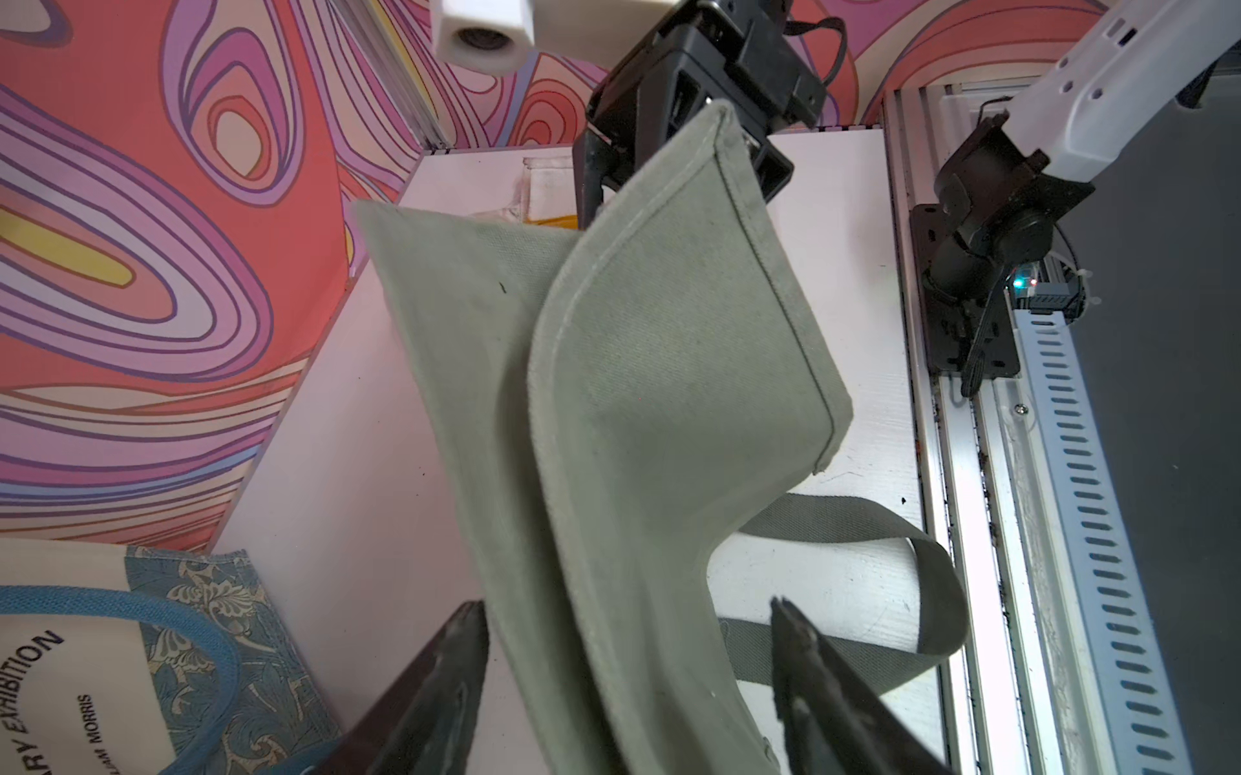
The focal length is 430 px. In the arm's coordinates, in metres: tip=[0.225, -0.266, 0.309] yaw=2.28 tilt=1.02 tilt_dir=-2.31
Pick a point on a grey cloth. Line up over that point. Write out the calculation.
Grey cloth: pixel (635, 396)
Going straight down, the gripper lands at: (697, 647)
Offset right in the image ≈ -0.001 m
Offset up in the image ≈ 0.068 m
Image right, in the arm's axes = (cos(yaw), sin(yaw)) = (cos(2.28), sin(2.28)) = (-0.651, 0.759)
Image up, in the arm's axes = (-sin(yaw), cos(yaw)) = (-0.759, -0.651)
Move = offset right · image right + offset up · image up = -0.001 · (-0.651, 0.759) + 0.068 · (-0.759, -0.651) = (-0.051, -0.045) m
New position = tip + move = (0.225, -0.266) + (-0.051, -0.045) = (0.174, -0.311) m
Length of the move = √((-0.051)² + (-0.045)²) = 0.068 m
Lined up to begin with (within 0.02 m)? 0.068 ≥ 0.02, so no
